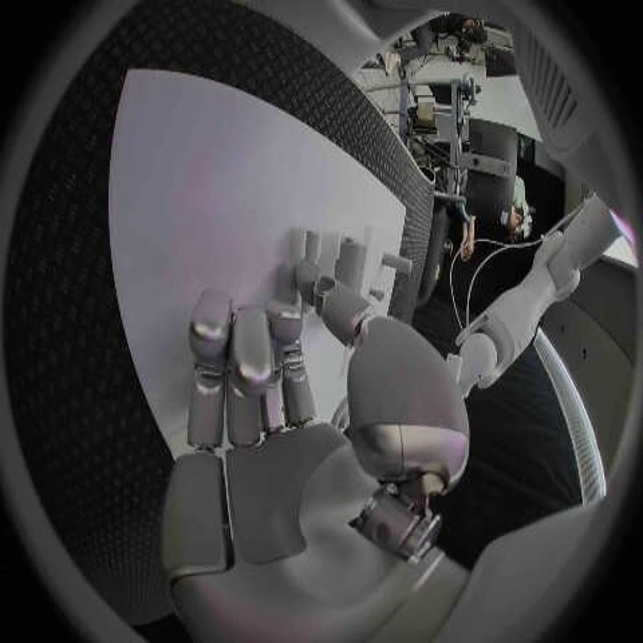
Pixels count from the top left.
[request] Need depth of pixel (344, 217) from the camera. No need to be exact.
[reply] Pixel (344, 217) sits about 17 cm away.
[request] Need depth of pixel (314, 330) from the camera. No need to be exact.
[reply] Pixel (314, 330) sits about 18 cm away.
[request] Need depth of pixel (432, 268) from the camera. No need to be exact.
[reply] Pixel (432, 268) sits about 115 cm away.
[request] Need depth of pixel (177, 224) from the camera. No need to be exact.
[reply] Pixel (177, 224) sits about 7 cm away.
[request] Need depth of pixel (375, 160) from the camera. No need to be exact.
[reply] Pixel (375, 160) sits about 19 cm away.
[request] Need depth of pixel (339, 418) from the camera. No need to be exact.
[reply] Pixel (339, 418) sits about 29 cm away.
[request] Is the gap between the camera and pixel (343, 153) smaller than 9 cm? Write 1 for yes and 0 for no.
[reply] 0
[request] Estimate the real-world distance between pixel (375, 160) and pixel (344, 217). No need to be exact.
[reply] I'd say 9 cm.
